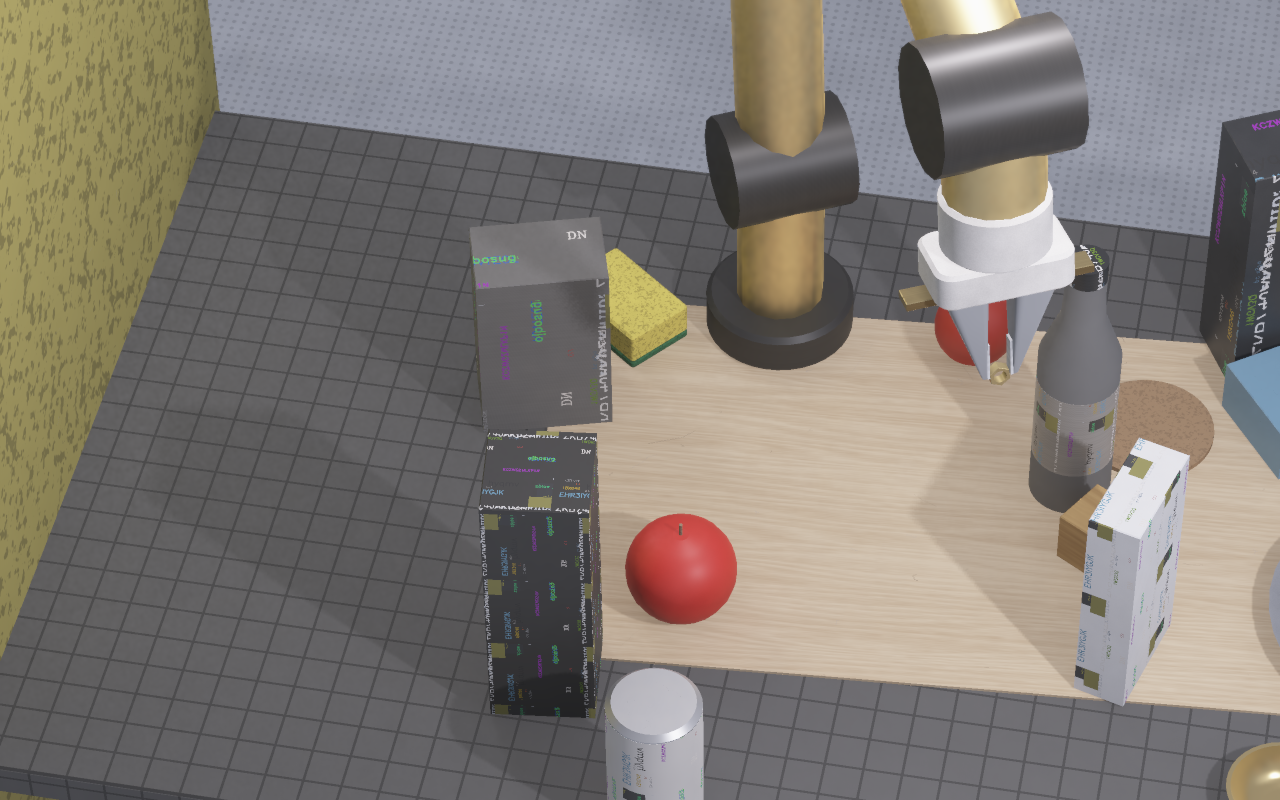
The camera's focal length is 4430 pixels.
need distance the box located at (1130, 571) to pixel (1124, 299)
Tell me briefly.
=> About 1.4 ft apart.
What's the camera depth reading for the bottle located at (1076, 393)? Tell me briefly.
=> 10.3 ft or so.
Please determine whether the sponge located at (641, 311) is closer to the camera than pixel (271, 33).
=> yes
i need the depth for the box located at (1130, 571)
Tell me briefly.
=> It's about 9.9 ft away.
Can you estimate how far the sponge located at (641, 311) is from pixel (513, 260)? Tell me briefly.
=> Estimated: 0.5 ft.
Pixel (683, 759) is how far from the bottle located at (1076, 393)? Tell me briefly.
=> I'd say 1.4 ft.
